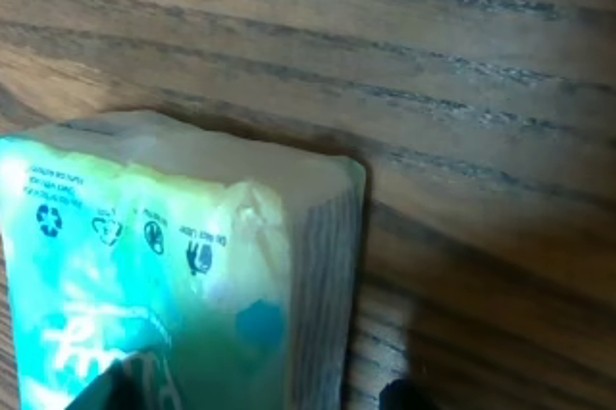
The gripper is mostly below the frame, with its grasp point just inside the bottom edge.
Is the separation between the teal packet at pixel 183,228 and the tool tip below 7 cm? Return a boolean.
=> True
